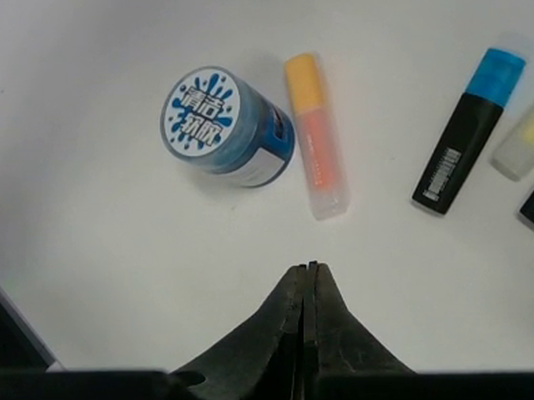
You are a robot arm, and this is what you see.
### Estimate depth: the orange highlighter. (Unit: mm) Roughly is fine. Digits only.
361

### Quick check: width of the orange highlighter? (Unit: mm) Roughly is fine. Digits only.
25

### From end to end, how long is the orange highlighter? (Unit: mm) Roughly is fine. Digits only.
117

